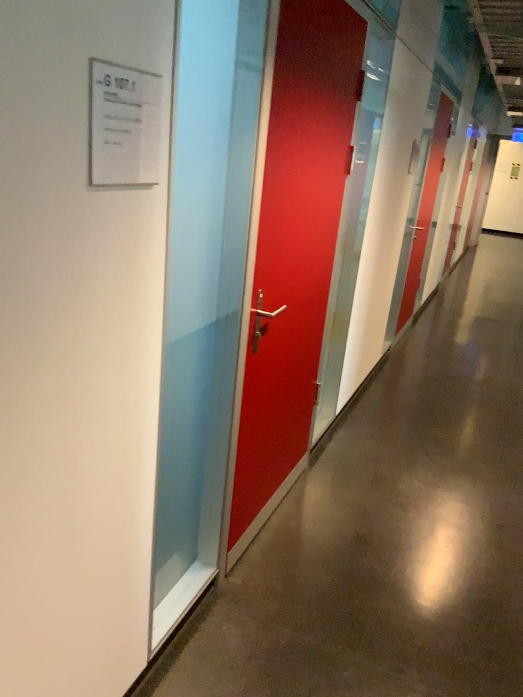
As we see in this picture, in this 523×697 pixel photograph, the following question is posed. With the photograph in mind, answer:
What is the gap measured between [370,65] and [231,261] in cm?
137

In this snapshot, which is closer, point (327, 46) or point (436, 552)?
point (327, 46)

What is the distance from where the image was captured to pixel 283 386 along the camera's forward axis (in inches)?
97.6

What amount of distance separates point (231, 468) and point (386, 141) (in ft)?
7.06

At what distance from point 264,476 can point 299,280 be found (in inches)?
33.4

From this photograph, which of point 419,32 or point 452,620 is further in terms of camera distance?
point 419,32

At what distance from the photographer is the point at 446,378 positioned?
456 centimetres

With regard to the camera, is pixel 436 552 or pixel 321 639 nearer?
pixel 321 639

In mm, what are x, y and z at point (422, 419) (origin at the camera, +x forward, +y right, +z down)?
(3793, 1062, 515)

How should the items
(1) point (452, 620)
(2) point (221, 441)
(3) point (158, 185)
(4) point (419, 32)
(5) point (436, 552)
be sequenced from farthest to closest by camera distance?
(4) point (419, 32)
(5) point (436, 552)
(1) point (452, 620)
(2) point (221, 441)
(3) point (158, 185)

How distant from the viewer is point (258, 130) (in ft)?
5.53

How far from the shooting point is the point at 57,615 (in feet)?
4.13

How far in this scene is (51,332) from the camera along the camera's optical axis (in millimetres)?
1047

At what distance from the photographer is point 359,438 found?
3445 millimetres

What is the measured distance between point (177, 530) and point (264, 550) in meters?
0.58

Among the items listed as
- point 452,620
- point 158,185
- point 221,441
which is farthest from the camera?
point 452,620

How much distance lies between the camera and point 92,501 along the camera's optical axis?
4.25ft

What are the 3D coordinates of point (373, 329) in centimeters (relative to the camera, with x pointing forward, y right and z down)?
(415, 81, -8)

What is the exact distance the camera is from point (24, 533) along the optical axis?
1104 millimetres

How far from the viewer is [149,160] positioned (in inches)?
46.8

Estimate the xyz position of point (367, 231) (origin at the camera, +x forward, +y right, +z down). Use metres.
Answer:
(3.30, 0.61, -0.63)

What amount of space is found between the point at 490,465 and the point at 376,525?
3.33 feet

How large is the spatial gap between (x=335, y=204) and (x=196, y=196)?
0.99 meters
